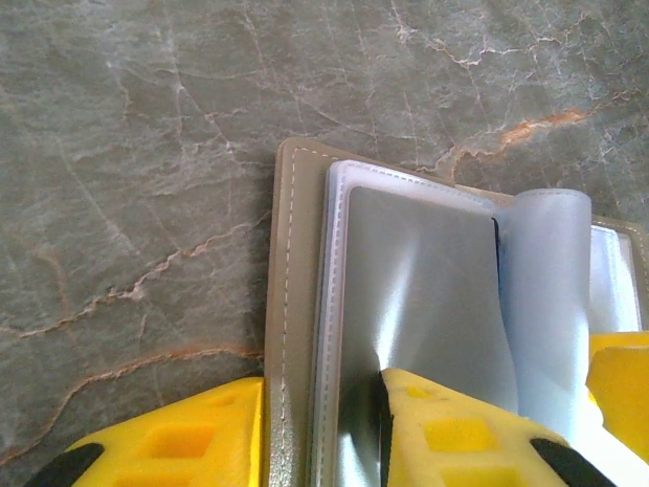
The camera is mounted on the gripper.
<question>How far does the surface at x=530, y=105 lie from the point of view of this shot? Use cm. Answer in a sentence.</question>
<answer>The range from the camera to the surface at x=530, y=105 is 15.2 centimetres.</answer>
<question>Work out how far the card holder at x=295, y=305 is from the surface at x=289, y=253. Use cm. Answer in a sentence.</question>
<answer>Measured in 3D, the distance from the card holder at x=295, y=305 to the surface at x=289, y=253 is 1.2 centimetres.</answer>
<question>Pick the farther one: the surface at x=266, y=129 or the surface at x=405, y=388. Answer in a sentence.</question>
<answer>Comparing the surface at x=266, y=129 with the surface at x=405, y=388, the object at greater depth is the surface at x=266, y=129.</answer>
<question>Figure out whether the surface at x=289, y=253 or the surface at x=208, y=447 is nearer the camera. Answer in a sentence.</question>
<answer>Out of the surface at x=208, y=447 and the surface at x=289, y=253, closest to the camera is the surface at x=208, y=447.</answer>
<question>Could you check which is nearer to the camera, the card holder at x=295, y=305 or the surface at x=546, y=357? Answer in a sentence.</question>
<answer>Of the card holder at x=295, y=305 and the surface at x=546, y=357, the lower depth value goes to the card holder at x=295, y=305.</answer>
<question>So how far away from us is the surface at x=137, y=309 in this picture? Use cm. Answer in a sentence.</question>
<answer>The camera sees the surface at x=137, y=309 at a depth of 8.5 centimetres.</answer>
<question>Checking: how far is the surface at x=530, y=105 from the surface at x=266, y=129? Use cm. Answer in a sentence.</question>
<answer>The vector from the surface at x=530, y=105 to the surface at x=266, y=129 has a length of 10.5 centimetres.</answer>
